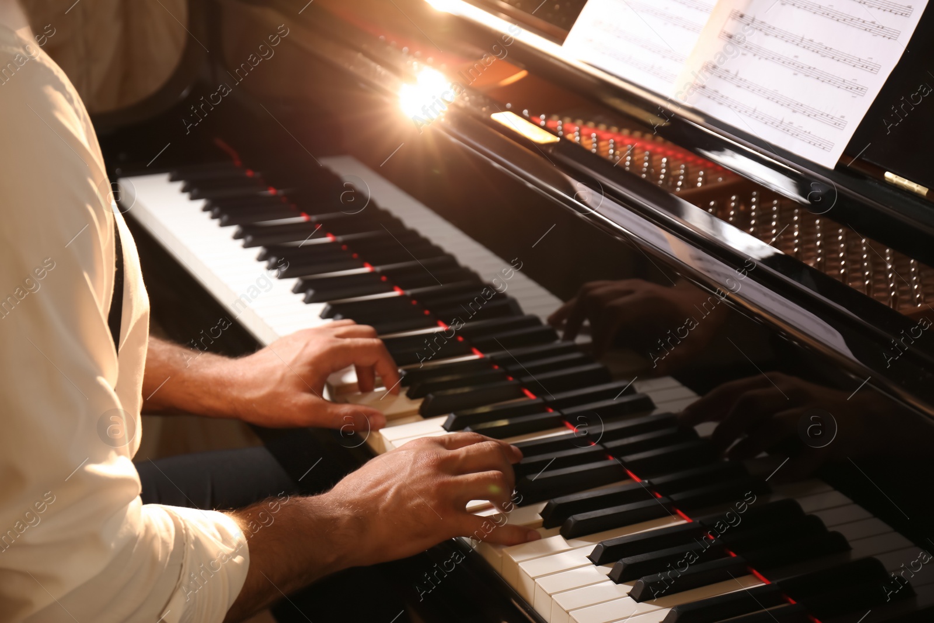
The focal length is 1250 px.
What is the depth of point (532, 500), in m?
0.795
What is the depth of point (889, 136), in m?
0.750
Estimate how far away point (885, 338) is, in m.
0.700
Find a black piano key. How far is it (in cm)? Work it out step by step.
Pixel: (736, 566)
Edges: (630, 592), (844, 538)
Apparent size = sqrt((844 - 630)^2 + (592 - 538)^2) = 221 px
Actual size: about 13.0 cm
Distance from the camera = focal length * actual size / apparent size = 1250 * 13.0 / 221 = 73.5 cm
